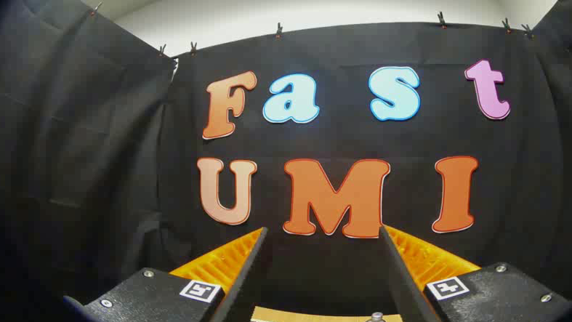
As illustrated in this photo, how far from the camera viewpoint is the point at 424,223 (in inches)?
25.75

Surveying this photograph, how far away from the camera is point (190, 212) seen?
38.05 inches

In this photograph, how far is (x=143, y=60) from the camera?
90.0 centimetres

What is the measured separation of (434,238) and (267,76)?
0.95 meters

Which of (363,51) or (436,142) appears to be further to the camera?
(363,51)

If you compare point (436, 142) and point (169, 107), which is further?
point (169, 107)

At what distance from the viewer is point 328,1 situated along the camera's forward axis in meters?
1.25

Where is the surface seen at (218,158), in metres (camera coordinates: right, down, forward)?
(-0.275, -0.008, 0.941)

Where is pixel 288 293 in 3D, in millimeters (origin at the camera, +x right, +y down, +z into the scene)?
(-17, 570, 764)

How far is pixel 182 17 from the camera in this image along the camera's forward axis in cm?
160.8

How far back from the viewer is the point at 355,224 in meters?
0.73

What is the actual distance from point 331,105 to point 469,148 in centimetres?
52.5

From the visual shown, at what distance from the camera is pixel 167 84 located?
103.0cm

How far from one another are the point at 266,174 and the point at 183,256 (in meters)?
0.62

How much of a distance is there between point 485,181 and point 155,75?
1.47 metres

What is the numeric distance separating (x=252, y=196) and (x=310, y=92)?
492 mm

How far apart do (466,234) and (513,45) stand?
0.95 metres

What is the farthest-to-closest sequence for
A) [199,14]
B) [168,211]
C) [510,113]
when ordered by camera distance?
[199,14] → [168,211] → [510,113]

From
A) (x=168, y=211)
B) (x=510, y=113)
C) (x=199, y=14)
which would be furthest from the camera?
(x=199, y=14)

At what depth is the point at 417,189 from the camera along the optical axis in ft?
2.22

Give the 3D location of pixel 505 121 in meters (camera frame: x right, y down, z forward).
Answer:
(0.779, -0.133, 0.574)

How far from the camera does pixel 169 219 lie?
38.15 inches

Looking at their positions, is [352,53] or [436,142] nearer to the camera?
[436,142]
